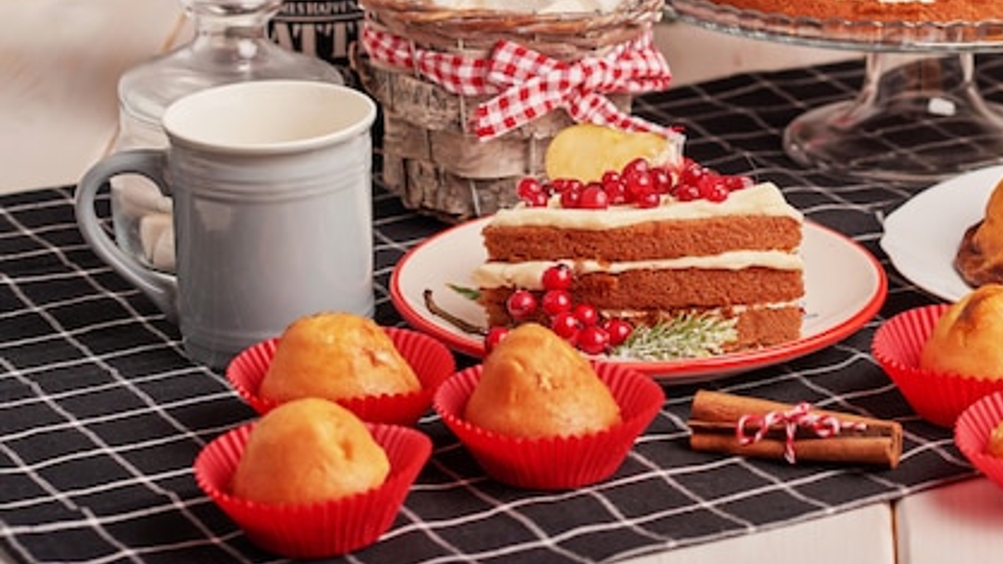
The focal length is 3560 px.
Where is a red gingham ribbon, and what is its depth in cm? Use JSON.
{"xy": [533, 80], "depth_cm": 137.8}
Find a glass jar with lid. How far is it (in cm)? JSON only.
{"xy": [190, 70], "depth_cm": 137.1}
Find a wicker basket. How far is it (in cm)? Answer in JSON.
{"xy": [447, 116], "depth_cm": 139.4}
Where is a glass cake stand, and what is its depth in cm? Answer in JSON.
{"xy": [937, 75], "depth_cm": 158.1}
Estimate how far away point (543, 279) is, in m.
1.246
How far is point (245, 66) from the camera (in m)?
1.365
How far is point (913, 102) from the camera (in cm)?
156.8
